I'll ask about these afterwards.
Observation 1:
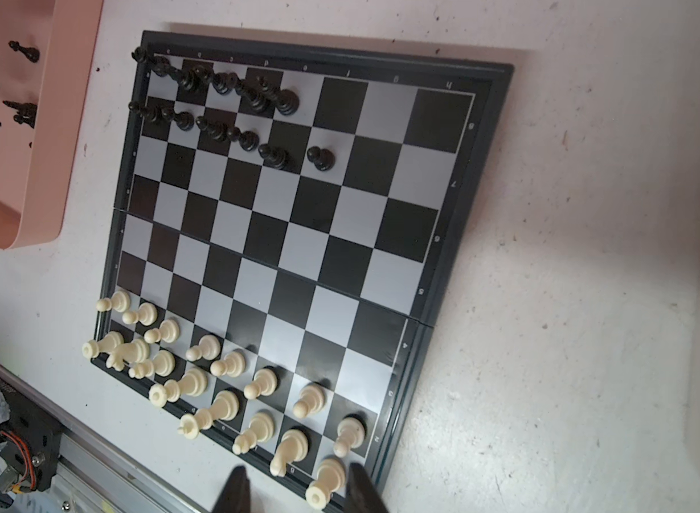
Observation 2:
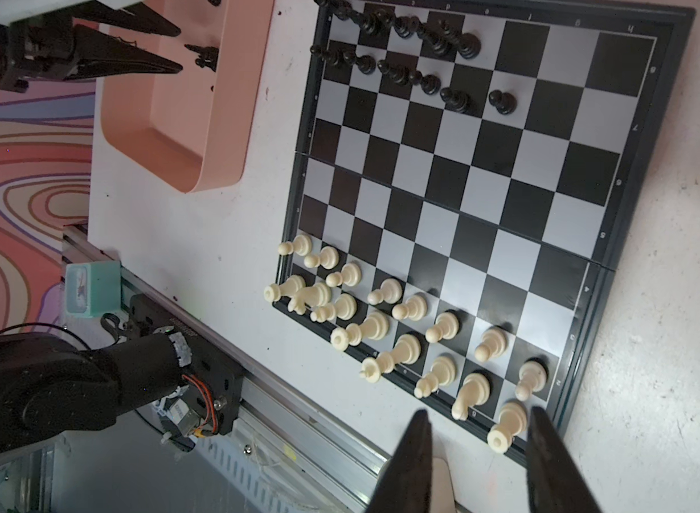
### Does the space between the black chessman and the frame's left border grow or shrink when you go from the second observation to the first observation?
Shrink.

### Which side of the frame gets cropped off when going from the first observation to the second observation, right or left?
Right.

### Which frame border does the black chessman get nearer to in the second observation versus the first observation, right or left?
Right.

